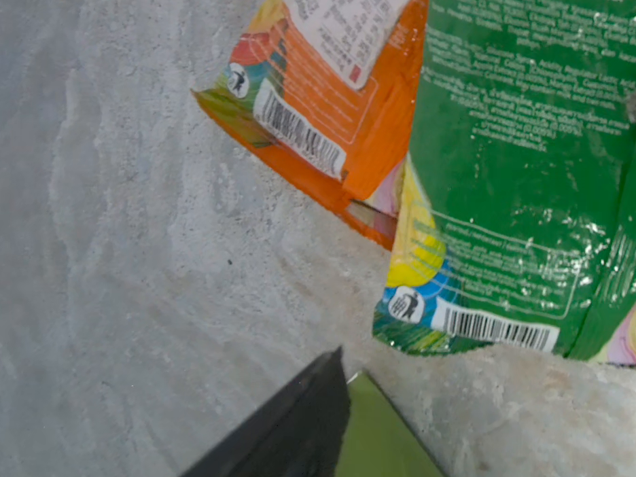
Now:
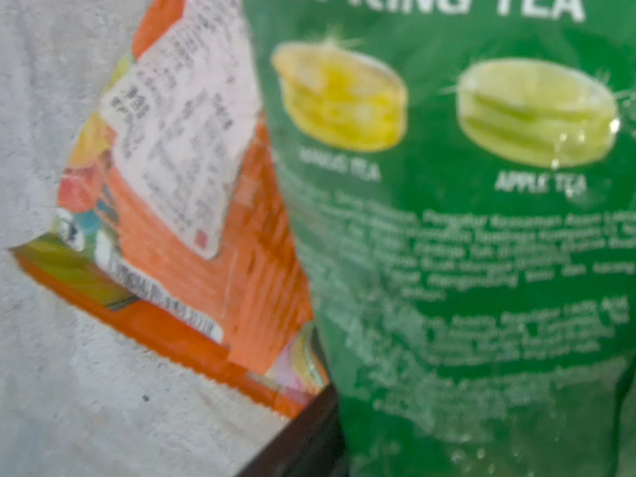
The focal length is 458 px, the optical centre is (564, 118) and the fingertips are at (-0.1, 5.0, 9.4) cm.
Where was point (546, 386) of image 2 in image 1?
[581, 123]
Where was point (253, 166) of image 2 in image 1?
[408, 17]
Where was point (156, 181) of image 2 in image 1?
[329, 32]
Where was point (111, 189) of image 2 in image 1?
[286, 43]
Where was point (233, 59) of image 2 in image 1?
out of view
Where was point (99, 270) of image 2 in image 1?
[252, 114]
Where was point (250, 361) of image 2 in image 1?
[360, 186]
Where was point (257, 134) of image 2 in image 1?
out of view
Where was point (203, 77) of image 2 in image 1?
out of view
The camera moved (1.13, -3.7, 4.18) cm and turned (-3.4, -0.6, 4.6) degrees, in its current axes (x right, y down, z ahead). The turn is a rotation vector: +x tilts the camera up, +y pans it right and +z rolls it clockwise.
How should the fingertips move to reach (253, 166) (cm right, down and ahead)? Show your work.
Same point in image 1: (408, 17)
Lens distortion: small, but non-square pixels can throw off triangulation
Estimated depth ≈ 8.3 cm
Right of the camera = (x - centre x) * depth / focal length = (253 - 564) * 8.3 / 458 = -5.6 cm
Down from the camera = (y - centre y) * depth / focal length = (166 - 118) * 8.3 / 458 = 0.9 cm
From the fingertips = (right, down, depth) - fingertips = (-5.6, 0.9, 8.3) - (-0.1, 5.0, 9.4) = (-5.5, -4.1, -1.1) cm
Between the fingers? no
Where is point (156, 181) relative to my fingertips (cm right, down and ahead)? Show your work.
Same point in image 1: (329, 32)
Lens distortion: small
Without the rotation = (329, 32) rotated by (3.4, 0.6, -4.6) degrees = (325, 23)
Parallax in x = 325 - 156 = 169 px
Pixels from centre = 325 - 564 = -239 px
Depth = (focal length * move right - pixels from centre * move ahead) / parallax = (458 * 1.13 - (-239) * 4.18) / 169 = (517.54 - (-999.02)) / 169 = 1516.56 / 169 = 9.0 cm
Right of the camera = (x - centre x) * depth / focal length = (156 - 564) * 9.0 / 458 = -8.0 cm
Down from the camera = (y - centre y) * depth / focal length = (181 - 118) * 9.0 / 458 = 1.2 cm
From the fingertips = (right, down, depth) - fingertips = (-8.0, 1.2, 9.0) - (-0.1, 5.0, 9.4) = (-7.9, -3.8, -0.4) cm
Between the fingers? no
